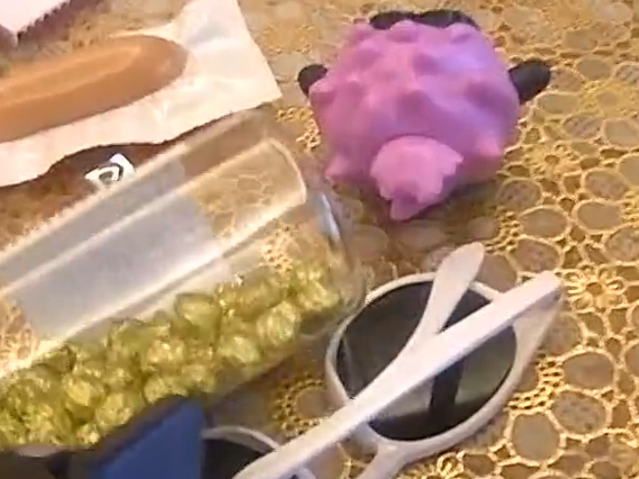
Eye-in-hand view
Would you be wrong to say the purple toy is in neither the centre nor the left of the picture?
no
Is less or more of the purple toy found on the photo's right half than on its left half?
more
